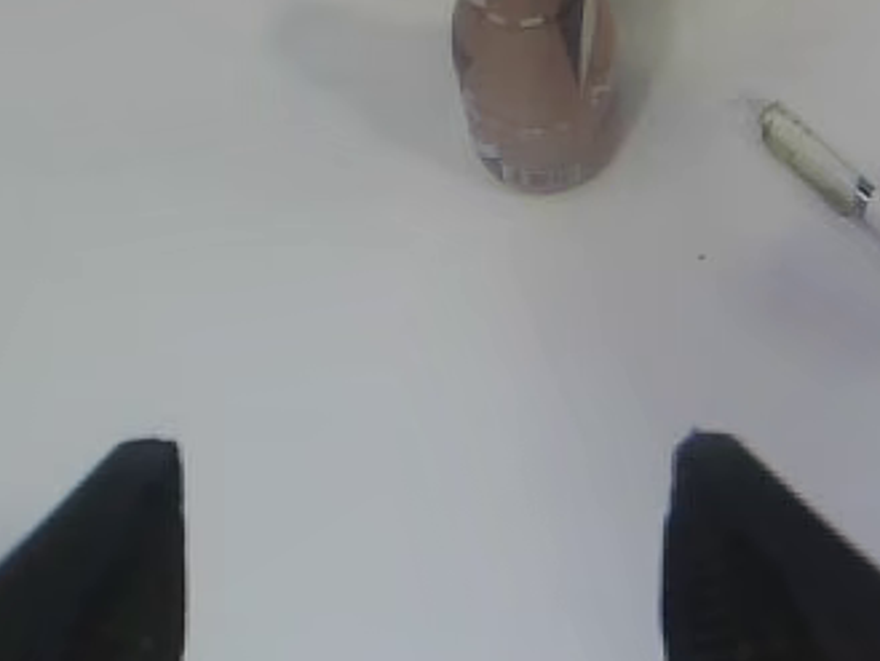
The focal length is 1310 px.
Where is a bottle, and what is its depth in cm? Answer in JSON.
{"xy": [536, 33], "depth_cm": 41.7}
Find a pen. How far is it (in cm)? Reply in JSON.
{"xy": [857, 199], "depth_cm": 47.5}
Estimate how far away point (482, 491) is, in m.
0.46
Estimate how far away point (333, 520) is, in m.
0.47
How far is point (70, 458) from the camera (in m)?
0.49
